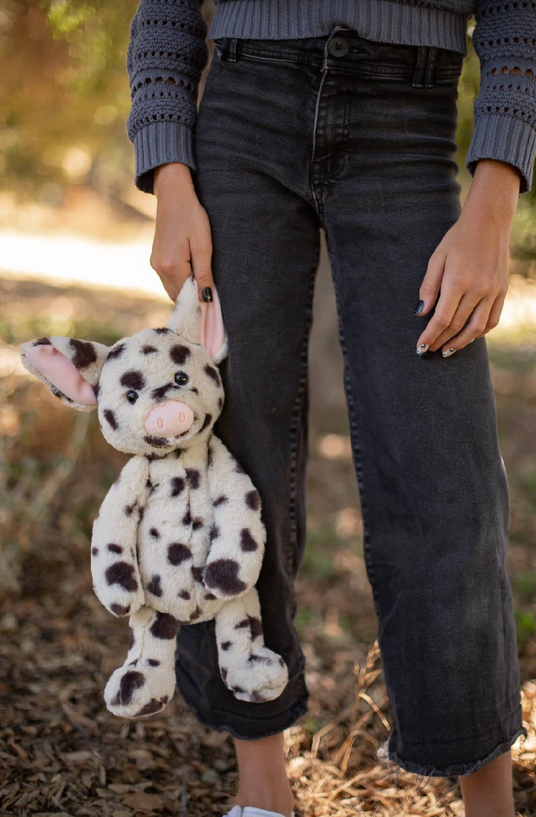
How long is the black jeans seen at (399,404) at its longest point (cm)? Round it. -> 73 centimetres
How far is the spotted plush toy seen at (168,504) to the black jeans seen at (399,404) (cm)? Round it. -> 25 centimetres
